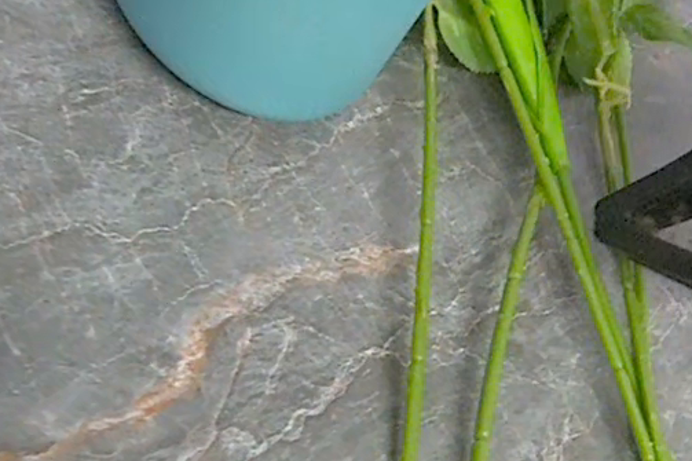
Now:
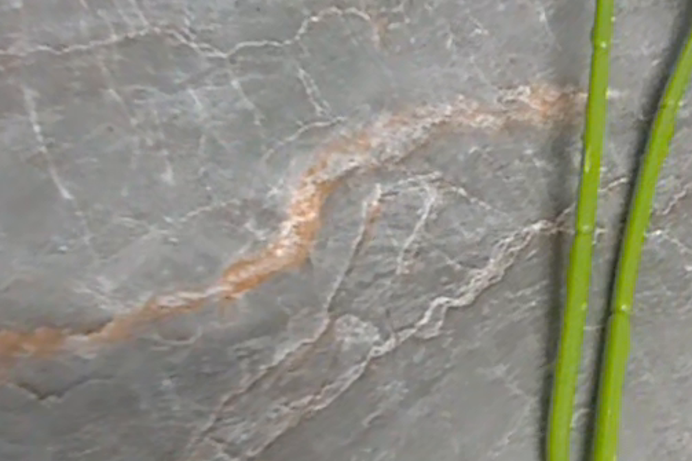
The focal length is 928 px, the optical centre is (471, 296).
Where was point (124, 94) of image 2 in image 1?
[55, 274]
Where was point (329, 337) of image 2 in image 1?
[217, 445]
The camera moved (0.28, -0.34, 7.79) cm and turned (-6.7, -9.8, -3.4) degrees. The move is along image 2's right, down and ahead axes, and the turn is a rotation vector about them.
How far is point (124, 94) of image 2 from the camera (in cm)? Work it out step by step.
In image 1: (55, 274)
Lens distortion: small, but non-square pixels can throw off triangulation
Depth by eye ≈ 18.8 cm
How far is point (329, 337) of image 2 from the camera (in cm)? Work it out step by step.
In image 1: (217, 445)
Lens distortion: small, but non-square pixels can throw off triangulation
Depth by eye ≈ 19.6 cm
